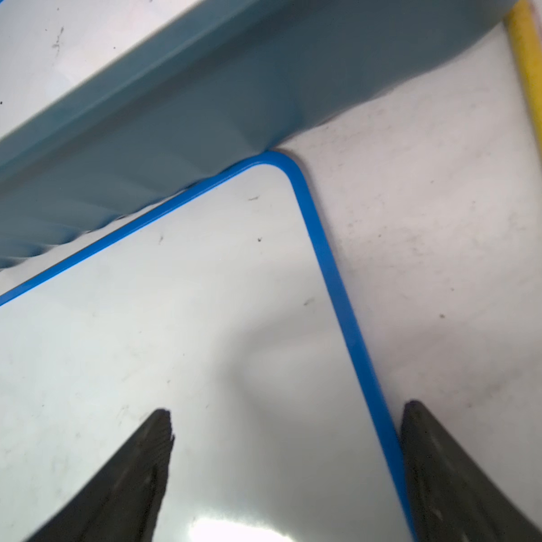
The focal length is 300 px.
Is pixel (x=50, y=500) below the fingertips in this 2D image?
Yes
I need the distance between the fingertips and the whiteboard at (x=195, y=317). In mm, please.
Approx. 59 mm
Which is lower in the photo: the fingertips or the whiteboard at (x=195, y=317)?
The fingertips
